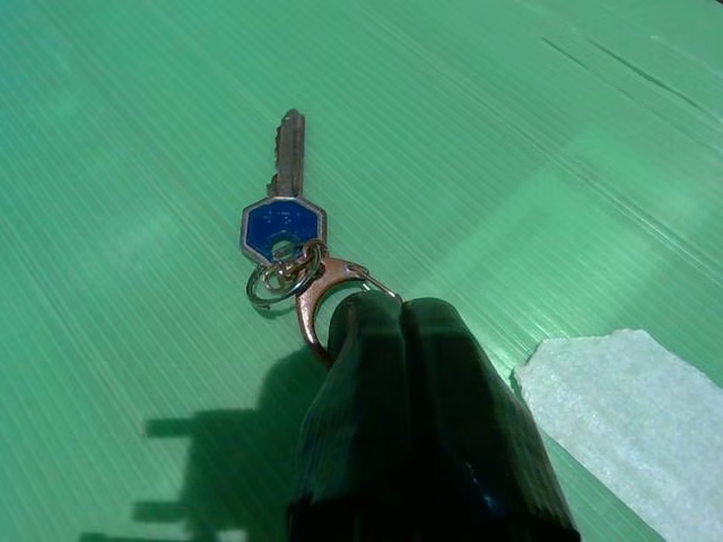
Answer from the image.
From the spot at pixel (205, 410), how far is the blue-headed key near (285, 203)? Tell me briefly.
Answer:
Roughly 5.9 cm.
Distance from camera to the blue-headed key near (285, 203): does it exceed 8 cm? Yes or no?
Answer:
yes
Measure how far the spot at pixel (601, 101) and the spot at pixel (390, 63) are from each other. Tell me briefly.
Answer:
Straight line: 7.3 cm.
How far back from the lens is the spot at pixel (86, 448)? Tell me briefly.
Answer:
I'd estimate 11.5 cm.
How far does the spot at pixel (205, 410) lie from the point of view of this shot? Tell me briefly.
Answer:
Approximately 11.6 cm.
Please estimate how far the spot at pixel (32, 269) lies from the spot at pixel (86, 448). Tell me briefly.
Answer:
5.7 cm or so.
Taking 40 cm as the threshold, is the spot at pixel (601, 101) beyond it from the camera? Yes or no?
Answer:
no
